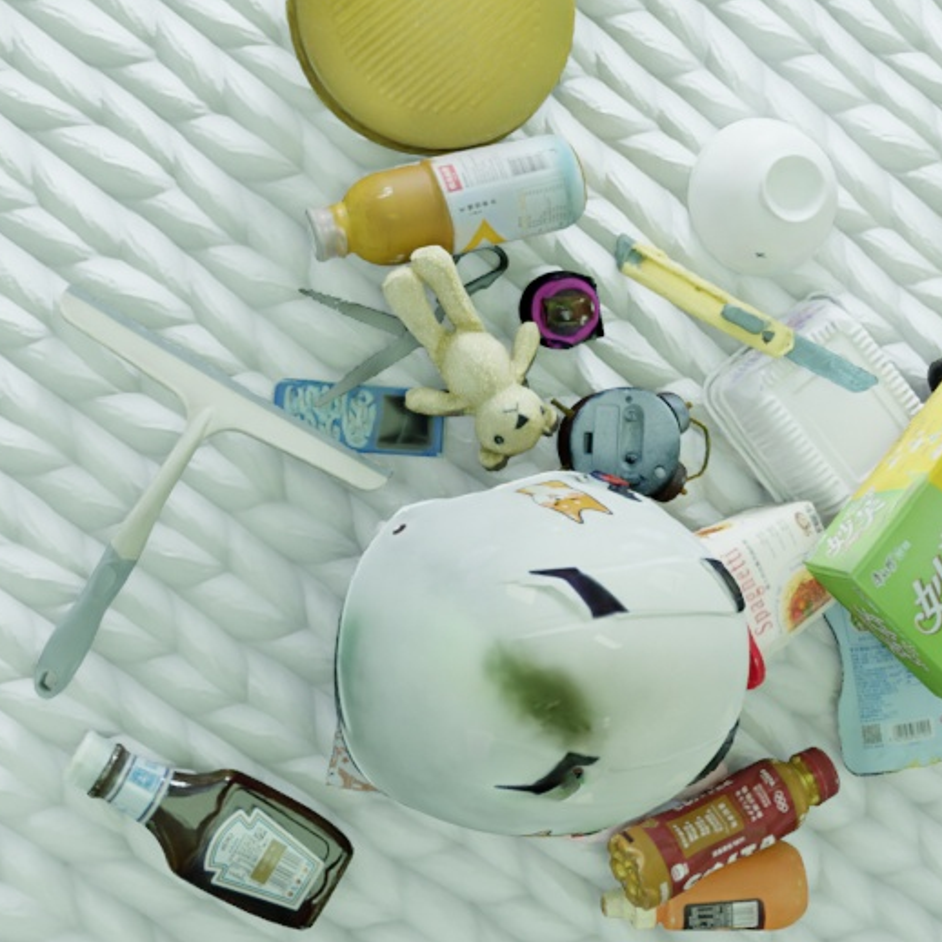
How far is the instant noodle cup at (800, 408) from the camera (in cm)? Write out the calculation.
Edge pixels: (736, 353), (851, 495)
True size ≈ 13.5 cm
Size in the image = √((851 − 736)² + (495 − 353)²) = 183 px
Focal length ≈ 1670 px
Distance from the camera = focal length × true size / size in the image = 1670 × 13.5 / 183 = 123.2 cm
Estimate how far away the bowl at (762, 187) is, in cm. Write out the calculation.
Edge pixels: (762, 118), (762, 276)
True size ≈ 11.5 cm
Size in the image = 276 − 118 = 158 px
Distance from the camera = focal length × true size / size in the image = 1670 × 11.5 / 158 = 121.6 cm
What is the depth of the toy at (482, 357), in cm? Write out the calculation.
Edge pixels: (382, 283), (555, 427)
True size ≈ 15.2 cm
Size in the image = √((555 − 382)² + (427 − 283)²) = 225 px
Distance from the camera = focal length × true size / size in the image = 1670 × 15.2 / 225 = 112.8 cm
